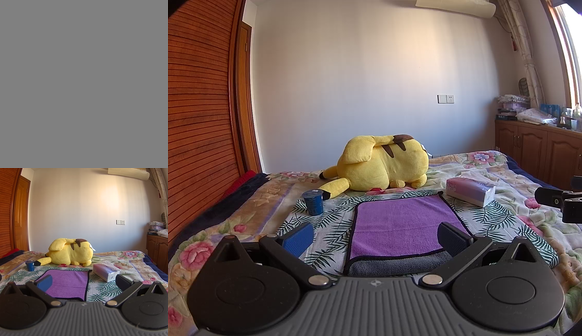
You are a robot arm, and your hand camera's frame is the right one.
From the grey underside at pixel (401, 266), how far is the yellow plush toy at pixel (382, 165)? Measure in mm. 485 millimetres or so.
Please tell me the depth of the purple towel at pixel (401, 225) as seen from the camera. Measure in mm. Roughly 472 millimetres.
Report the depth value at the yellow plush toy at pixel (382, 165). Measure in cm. 75.5 centimetres or so.
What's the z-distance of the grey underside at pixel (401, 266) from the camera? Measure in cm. Roughly 31.8 centimetres from the viewpoint.
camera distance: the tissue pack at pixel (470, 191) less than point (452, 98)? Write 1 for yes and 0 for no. 1
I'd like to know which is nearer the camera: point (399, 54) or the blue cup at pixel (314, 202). The blue cup at pixel (314, 202) is closer.
